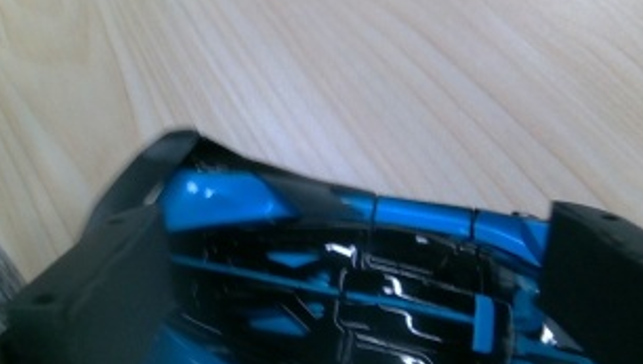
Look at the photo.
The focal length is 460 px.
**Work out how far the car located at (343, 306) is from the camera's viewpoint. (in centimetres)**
About 9.3 cm.

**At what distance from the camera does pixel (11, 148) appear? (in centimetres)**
About 15.2 cm.

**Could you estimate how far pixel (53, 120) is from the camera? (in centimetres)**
About 15.8 cm.

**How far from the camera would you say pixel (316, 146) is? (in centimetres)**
About 15.2 cm.

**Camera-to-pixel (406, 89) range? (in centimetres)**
About 16.3 cm.

